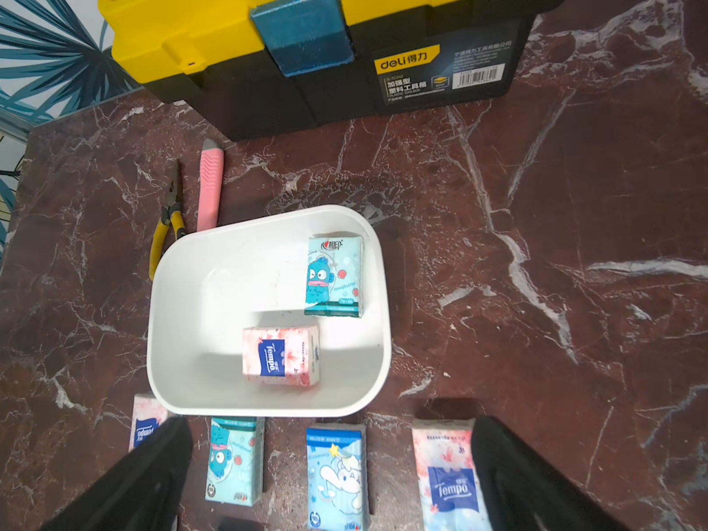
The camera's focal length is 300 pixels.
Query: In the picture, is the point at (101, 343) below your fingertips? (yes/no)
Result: No.
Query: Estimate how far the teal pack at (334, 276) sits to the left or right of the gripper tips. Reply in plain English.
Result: I'd say 0.1 inches right.
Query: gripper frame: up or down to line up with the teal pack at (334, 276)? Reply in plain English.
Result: For pointing at the teal pack at (334, 276), the required vertical shift in the gripper frame is down.
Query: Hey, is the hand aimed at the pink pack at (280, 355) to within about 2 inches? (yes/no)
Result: No.
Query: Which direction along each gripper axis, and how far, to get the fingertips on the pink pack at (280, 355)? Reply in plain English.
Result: The gripper should go 1.9 inches left, 4.7 inches down and 6.2 inches forward.
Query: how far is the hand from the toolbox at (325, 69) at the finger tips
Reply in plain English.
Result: About 10.9 inches straight-line.
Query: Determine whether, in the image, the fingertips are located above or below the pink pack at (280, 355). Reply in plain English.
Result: In the image, the fingertips are below the pink pack at (280, 355).
